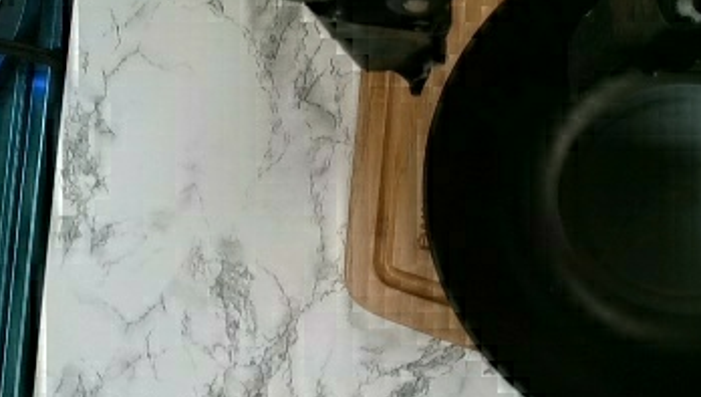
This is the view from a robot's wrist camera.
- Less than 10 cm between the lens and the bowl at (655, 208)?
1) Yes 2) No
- 2
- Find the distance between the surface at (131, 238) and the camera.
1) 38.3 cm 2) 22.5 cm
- 1
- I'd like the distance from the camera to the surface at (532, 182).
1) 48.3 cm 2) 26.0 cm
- 2
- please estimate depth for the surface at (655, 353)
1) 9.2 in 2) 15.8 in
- 1
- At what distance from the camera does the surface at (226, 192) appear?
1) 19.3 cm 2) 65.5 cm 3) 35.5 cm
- 3
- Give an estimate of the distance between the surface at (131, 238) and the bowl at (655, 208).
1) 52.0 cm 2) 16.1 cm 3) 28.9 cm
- 3
